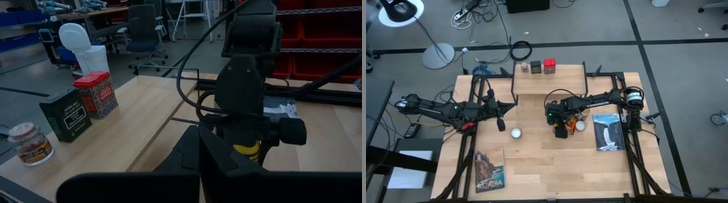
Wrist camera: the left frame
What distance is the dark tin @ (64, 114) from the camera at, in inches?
around 11.7 in
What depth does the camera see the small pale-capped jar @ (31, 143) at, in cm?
around 26.5 cm
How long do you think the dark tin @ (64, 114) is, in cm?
around 8.4 cm
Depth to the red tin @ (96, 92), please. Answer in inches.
around 13.9 in
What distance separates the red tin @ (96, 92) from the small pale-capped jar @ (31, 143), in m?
around 0.131 m
